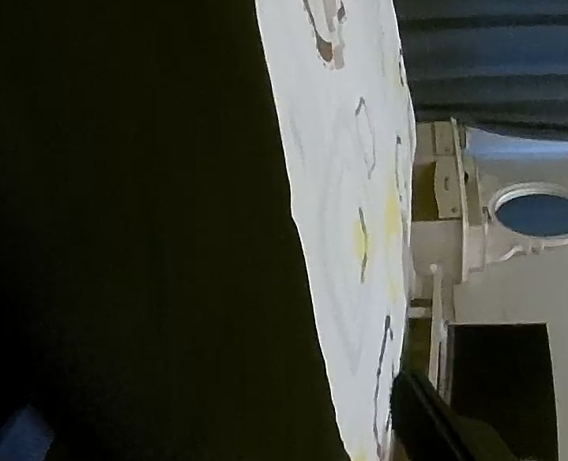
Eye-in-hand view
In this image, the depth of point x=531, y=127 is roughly 3.22 m.
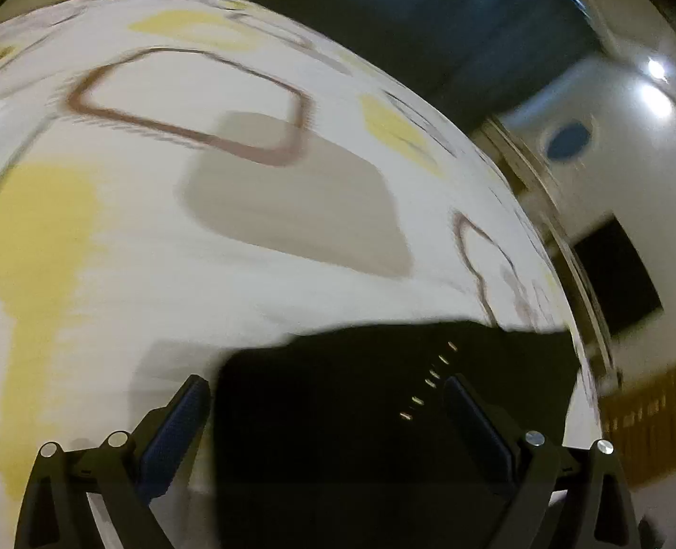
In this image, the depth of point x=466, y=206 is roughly 0.48 m.
